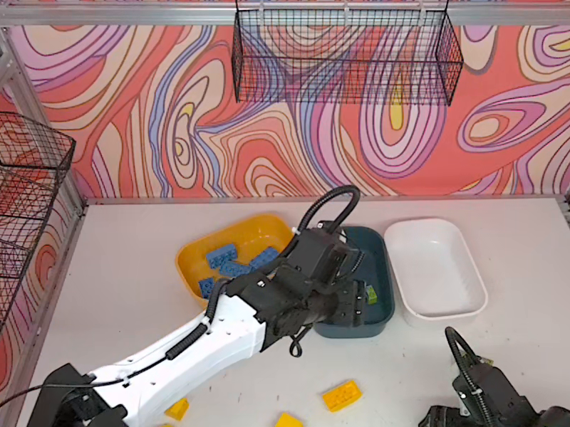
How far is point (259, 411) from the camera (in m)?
0.897
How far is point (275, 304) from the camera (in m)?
0.576
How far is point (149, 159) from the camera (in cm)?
119.8
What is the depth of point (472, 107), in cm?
111.5
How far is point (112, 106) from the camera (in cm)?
109.6
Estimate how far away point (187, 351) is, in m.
0.506
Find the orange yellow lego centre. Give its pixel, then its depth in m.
(336, 398), 0.916 m
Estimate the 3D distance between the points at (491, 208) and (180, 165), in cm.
75.2
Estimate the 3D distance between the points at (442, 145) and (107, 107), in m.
0.735
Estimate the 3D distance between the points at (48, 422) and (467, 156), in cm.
103.4
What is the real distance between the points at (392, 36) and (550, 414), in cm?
73.2
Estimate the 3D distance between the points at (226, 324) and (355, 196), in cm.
24.7
